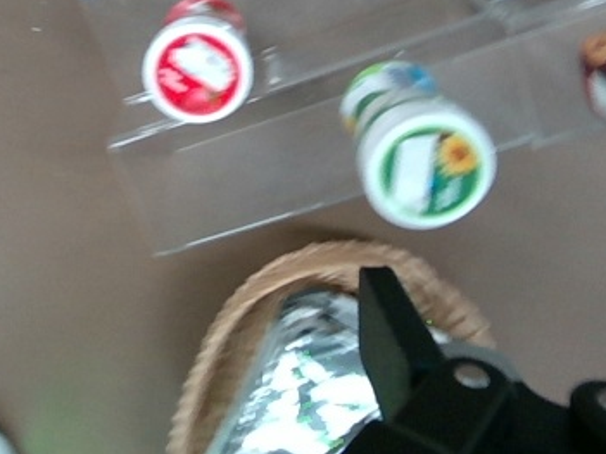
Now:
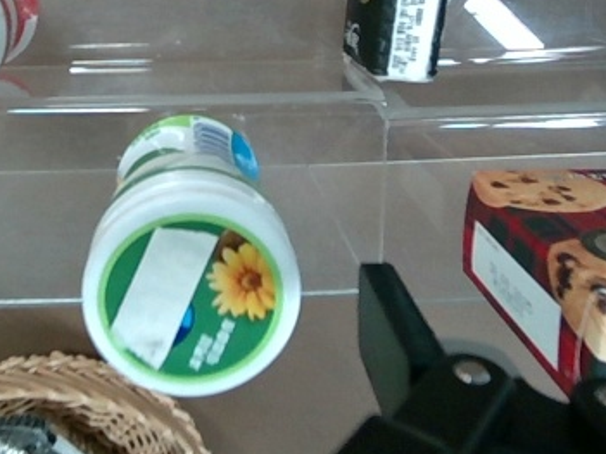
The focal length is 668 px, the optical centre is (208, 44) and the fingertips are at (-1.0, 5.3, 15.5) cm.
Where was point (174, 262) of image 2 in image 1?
[415, 156]
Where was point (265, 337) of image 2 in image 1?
[478, 180]
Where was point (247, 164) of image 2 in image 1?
[427, 83]
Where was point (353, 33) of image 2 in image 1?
out of view
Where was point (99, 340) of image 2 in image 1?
[388, 207]
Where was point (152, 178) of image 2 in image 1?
[383, 115]
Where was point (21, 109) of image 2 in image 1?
[262, 93]
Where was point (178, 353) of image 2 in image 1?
[433, 201]
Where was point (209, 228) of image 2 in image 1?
[428, 133]
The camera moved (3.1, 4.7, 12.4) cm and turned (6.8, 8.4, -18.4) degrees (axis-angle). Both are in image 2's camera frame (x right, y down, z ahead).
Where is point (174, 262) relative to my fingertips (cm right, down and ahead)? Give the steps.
In image 1: (415, 156)
Lens distortion: small
With the camera's turn undone = (415, 156) rotated by (-6.8, -8.4, 18.4) degrees = (260, 279)
Shift in x = 260 - 174 = 86 px
Pixels from centre = 260 - 208 = 52 px
Depth = (focal length * move right - pixels from centre * move ahead) / shift = (668 * 3.1 - 52 * 12.4) / 86 = (2070.8 - 644.8) / 86 = 1426 / 86 = 16.6 cm
Right of the camera = (x - centre x) * depth / focal length = (174 - 208) * 16.6 / 668 = -0.8 cm
Down from the camera = (y - centre y) * depth / focal length = (262 - 44) * 16.6 / 668 = 5.4 cm
Offset = (right, down, depth) - fingertips = (-0.8, 5.4, 16.6) - (-1.0, 5.3, 15.5) = (0.2, 0.1, 1.1) cm
Would closing now pinch that exact spot? maybe
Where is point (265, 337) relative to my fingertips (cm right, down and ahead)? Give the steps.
In image 1: (478, 180)
Lens distortion: too large to triangulate
Depth ≈ 16.4 cm
Right of the camera = (x - centre x) * depth / focal length = (265 - 208) * 16.4 / 668 = 1.4 cm
Down from the camera = (y - centre y) * depth / focal length = (337 - 44) * 16.4 / 668 = 7.2 cm
Offset = (right, down, depth) - fingertips = (1.4, 7.2, 16.4) - (-1.0, 5.3, 15.5) = (2.4, 1.9, 0.9) cm
Would closing now pinch that exact spot? no
